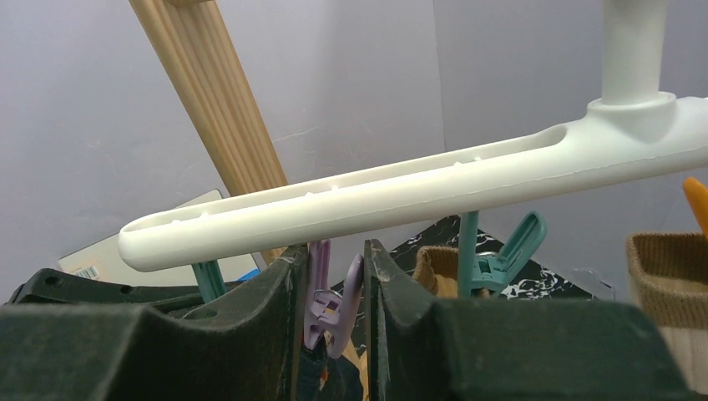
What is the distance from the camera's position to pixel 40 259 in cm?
49.5

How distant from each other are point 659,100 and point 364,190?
9.8 centimetres

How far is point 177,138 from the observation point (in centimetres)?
52.5

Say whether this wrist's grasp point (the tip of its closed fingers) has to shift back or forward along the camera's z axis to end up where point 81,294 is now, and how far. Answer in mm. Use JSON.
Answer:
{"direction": "forward", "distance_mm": 33}

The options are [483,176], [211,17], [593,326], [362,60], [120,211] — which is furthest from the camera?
[362,60]

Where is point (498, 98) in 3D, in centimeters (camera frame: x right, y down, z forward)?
(24.6, -18.0, 61.5)

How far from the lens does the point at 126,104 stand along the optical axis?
47.8cm

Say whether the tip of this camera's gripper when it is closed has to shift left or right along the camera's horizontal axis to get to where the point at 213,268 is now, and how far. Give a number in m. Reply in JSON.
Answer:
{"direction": "left", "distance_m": 0.047}

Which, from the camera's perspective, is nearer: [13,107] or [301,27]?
[13,107]

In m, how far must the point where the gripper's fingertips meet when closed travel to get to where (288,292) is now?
0.056

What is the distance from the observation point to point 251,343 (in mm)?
60

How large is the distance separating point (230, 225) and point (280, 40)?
49.0 centimetres

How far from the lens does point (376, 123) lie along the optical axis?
0.681m

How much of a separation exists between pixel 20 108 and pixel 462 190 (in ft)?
1.796

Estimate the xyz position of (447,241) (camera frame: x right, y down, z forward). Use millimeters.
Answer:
(202, 80, 793)

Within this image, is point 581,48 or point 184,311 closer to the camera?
point 184,311

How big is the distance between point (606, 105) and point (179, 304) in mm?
207

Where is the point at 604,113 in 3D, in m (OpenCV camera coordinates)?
(0.082, -0.030, 0.118)

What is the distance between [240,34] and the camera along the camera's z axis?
1.677 ft

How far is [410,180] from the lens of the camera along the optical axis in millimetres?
118

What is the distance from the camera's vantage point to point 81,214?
0.500 meters

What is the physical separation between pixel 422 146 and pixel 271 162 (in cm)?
51.9

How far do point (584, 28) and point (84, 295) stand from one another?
22.83 inches

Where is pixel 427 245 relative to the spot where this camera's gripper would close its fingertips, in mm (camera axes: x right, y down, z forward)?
(166, 72, 643)

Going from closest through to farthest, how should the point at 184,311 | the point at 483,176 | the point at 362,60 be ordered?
the point at 483,176 → the point at 184,311 → the point at 362,60

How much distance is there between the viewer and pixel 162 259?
0.428ft

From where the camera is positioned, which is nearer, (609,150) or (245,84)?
(609,150)
